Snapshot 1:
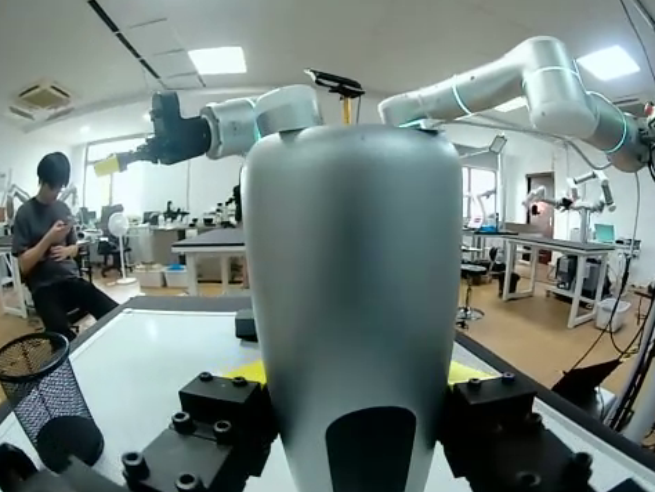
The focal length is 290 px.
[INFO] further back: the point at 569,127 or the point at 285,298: the point at 569,127
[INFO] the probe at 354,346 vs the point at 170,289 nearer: the probe at 354,346
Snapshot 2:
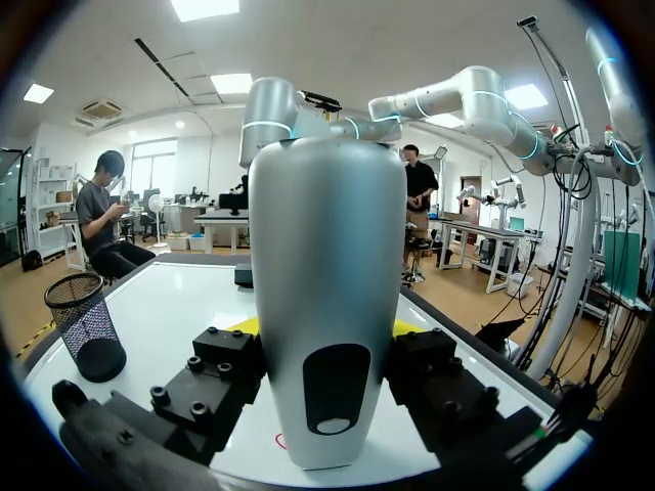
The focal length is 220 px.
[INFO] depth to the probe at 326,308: 0.07 meters
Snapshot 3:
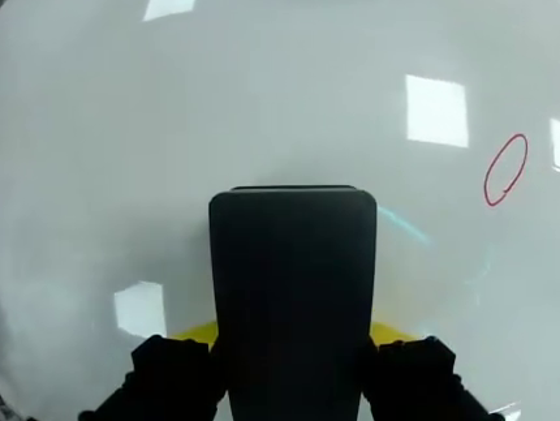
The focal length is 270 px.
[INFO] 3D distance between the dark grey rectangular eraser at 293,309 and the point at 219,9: 0.14 meters
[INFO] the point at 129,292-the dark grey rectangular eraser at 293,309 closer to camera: the dark grey rectangular eraser at 293,309
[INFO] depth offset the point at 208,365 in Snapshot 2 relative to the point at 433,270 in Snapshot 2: -2.97 meters
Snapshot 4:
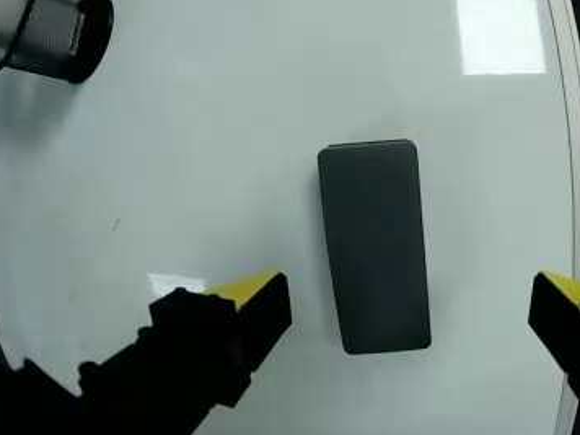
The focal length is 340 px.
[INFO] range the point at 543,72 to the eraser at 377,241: 0.14 meters
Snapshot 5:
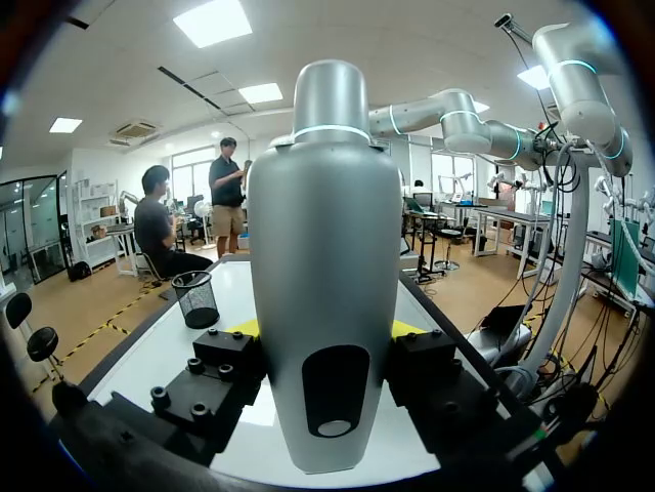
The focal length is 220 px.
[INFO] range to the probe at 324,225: 0.06 meters
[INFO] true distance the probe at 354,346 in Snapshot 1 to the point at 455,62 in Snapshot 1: 3.41 meters
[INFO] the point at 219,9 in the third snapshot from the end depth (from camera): 0.11 meters
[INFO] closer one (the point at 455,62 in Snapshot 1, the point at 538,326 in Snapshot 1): the point at 538,326 in Snapshot 1
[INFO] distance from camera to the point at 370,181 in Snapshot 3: 0.10 meters
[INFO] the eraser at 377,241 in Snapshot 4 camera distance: 0.16 meters
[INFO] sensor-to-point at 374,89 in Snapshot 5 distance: 2.78 meters
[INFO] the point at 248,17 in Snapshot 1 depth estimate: 1.86 meters
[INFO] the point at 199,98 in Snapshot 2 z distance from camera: 2.55 meters
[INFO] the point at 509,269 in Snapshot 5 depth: 2.22 meters
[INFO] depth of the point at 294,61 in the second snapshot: 1.95 meters
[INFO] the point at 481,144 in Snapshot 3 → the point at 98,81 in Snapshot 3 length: 0.20 meters
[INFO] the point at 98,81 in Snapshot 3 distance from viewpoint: 0.11 meters
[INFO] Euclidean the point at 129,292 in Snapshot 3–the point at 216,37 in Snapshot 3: 0.13 meters
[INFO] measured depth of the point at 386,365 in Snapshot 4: 0.21 meters
